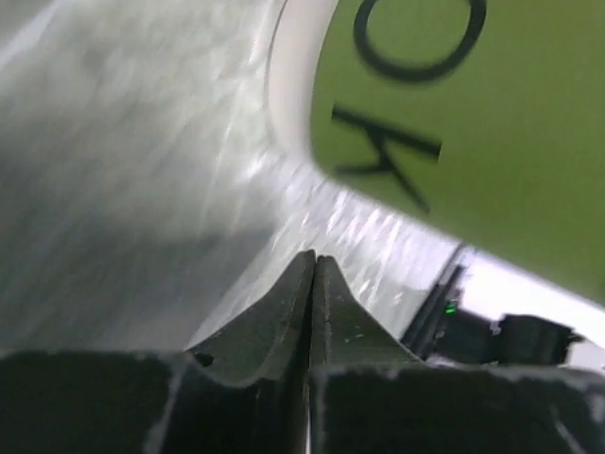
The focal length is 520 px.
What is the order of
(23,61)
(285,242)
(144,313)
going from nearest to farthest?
(23,61), (144,313), (285,242)

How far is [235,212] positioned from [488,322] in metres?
0.51

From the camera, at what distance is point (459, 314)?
582 mm

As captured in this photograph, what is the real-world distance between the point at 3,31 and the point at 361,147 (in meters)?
0.07

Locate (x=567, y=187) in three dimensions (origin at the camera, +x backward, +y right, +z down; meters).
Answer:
(-0.093, 0.049, -0.007)

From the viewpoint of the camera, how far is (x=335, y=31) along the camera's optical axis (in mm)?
115

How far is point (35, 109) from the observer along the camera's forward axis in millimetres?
78

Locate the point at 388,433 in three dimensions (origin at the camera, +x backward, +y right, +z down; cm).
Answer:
(-3.1, 0.5, 1.2)

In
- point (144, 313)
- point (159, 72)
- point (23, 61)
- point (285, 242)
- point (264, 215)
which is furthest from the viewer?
point (285, 242)

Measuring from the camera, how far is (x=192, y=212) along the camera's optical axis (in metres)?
0.12

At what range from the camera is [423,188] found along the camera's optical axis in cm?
11.5

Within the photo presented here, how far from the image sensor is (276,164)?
149 millimetres

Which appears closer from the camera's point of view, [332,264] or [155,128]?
[155,128]

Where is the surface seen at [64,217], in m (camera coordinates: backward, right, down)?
(-0.090, -0.040, -0.002)

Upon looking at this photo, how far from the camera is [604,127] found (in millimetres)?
87

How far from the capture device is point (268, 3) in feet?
0.39

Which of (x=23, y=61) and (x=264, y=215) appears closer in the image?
(x=23, y=61)

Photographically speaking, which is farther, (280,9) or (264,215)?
(264,215)

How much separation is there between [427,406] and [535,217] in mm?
78

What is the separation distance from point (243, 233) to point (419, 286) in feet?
1.11

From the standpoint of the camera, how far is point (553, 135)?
92 mm

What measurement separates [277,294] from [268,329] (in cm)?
1.9

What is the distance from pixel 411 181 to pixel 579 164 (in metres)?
0.04
